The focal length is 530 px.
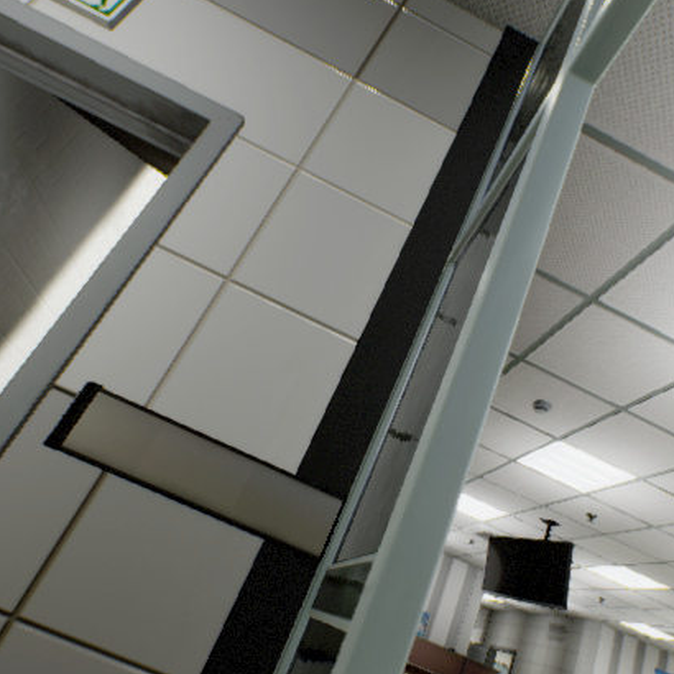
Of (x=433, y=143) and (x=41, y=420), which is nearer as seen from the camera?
(x=41, y=420)

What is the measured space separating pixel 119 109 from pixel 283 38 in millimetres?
653

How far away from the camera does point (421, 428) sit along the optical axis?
0.99 meters

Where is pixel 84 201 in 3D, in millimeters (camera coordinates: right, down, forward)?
(-2367, -1240, 5510)

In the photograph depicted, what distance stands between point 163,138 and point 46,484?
4.11 ft

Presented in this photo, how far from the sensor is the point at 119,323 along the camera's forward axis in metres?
1.54

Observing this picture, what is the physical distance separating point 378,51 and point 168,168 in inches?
156

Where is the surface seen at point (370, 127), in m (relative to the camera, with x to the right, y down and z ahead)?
(0.14, -0.75, 2.03)

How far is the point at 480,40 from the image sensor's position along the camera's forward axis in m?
2.36

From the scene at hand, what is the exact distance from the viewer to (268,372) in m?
1.54

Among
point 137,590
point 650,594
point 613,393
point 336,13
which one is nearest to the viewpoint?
point 137,590

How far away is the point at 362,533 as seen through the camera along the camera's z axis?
108cm

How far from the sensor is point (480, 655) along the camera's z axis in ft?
52.5

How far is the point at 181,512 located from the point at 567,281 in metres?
2.91

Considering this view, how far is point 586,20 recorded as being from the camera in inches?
47.9

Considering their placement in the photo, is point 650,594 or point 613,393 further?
point 650,594

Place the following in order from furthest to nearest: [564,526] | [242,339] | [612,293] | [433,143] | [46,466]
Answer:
1. [564,526]
2. [612,293]
3. [433,143]
4. [242,339]
5. [46,466]

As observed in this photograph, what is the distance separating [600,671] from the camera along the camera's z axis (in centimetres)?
1139

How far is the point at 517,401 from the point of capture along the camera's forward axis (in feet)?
16.0

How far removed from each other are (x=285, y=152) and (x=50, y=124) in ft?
11.8

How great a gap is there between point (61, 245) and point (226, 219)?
435cm

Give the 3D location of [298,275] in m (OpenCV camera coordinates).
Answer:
(-0.11, -0.18, 1.70)

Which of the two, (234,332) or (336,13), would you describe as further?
(336,13)
